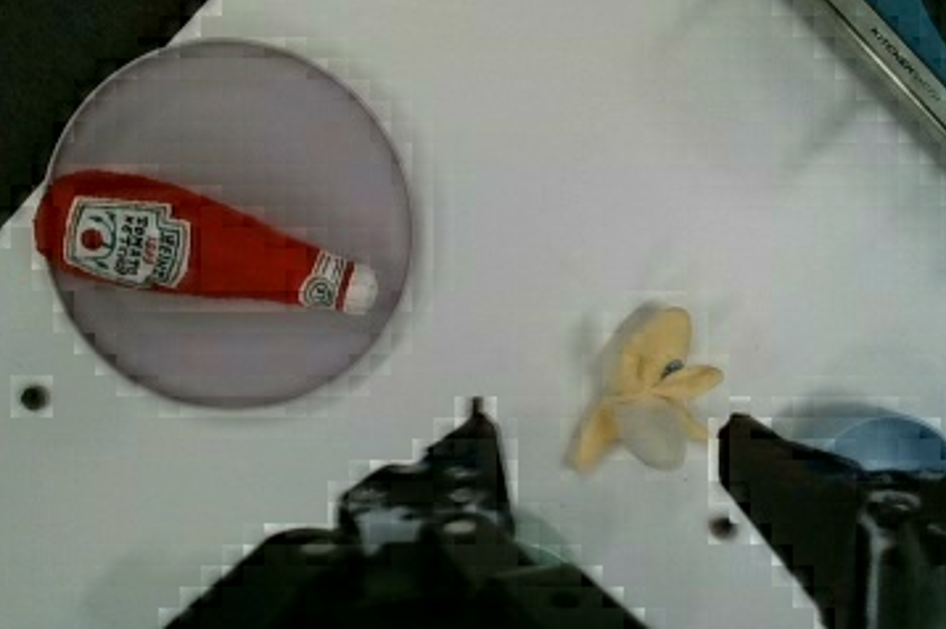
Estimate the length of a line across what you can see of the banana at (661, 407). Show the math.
True size ≈ 7.6 cm
Edges: (612, 379), (706, 433)
Size in pixels = sqrt((706 - 612)^2 + (433 - 379)^2) = 108 px
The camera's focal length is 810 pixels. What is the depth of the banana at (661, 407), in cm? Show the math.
Distance from the camera = focal length * true size / size in pixels = 810 * 7.6 / 108 = 57.0 cm
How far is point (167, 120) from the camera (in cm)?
54.8
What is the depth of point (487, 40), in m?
0.58
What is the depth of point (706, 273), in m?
0.57
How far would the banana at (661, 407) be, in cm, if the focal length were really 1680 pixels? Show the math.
Distance from the camera = focal length * true size / size in pixels = 1680 * 7.6 / 108 = 118.2 cm
